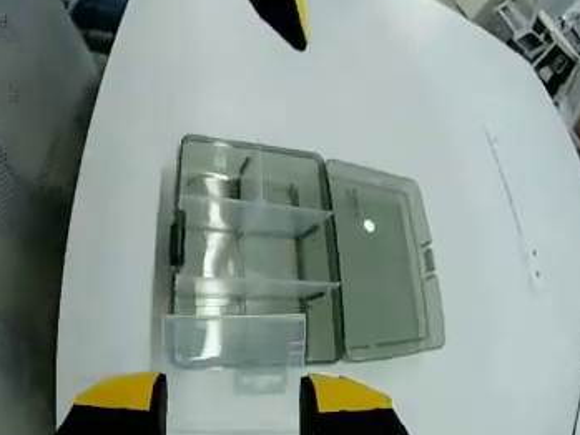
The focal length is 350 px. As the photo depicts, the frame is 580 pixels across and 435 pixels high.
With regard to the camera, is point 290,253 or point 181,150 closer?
point 181,150

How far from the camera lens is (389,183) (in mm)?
327

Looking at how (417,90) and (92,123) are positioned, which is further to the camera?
(417,90)

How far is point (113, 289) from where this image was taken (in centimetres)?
22.3

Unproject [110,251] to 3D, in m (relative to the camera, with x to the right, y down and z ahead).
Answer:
(-0.130, 0.025, 0.232)

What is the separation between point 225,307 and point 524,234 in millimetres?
464

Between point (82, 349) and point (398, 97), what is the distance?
45.9 centimetres

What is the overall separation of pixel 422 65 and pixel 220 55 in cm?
35.3

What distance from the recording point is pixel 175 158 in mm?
283

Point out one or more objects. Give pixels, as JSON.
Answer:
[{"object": "short dividers", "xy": [233, 341]}]

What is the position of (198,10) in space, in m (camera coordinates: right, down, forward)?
(-0.105, -0.261, 0.376)

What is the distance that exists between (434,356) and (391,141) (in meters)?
0.24

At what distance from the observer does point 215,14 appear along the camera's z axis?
0.38m

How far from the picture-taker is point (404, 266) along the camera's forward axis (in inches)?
11.95

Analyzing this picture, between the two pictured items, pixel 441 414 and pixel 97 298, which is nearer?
pixel 97 298

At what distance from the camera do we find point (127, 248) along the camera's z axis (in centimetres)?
23.8

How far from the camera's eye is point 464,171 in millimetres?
441

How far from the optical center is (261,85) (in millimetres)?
356
